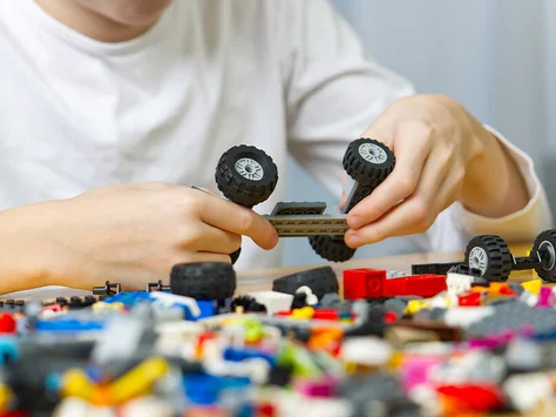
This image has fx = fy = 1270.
Depth reading at the point at (251, 376)? Give it in centimetres. Roughly is fine. Return JSON.
Answer:
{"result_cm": 40}
Depth reading at the point at (33, 172)? Give it in centimetres. Roughly is fine. Return JSON.
Answer:
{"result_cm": 80}
Depth reading at the yellow plastic brick at (137, 379)? Give it in centimetres. Roughly is fine. Return JSON.
Answer:
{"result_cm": 38}
Depth reading at the red plastic brick at (415, 286)? Give it in centimetres. Roughly is fine. Return JSON.
Answer:
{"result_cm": 57}
Depth reading at the point at (367, 401)? Give it in centimetres. Roughly is fine. Return JSON.
Answer:
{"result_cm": 38}
Depth reading at the point at (46, 246)? Give it in centimetres. Roughly is fine. Return JSON.
Answer:
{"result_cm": 62}
Between the red plastic brick at (415, 286) and the yellow plastic brick at (137, 379), how far is it? Give it in centimetres. Roughly is fine. Return JSON.
Answer:
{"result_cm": 22}
how far is the point at (33, 172) from the point at (251, 376) in real life
Give it in centimetres. Roughly is fine. Return JSON.
Answer:
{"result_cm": 42}
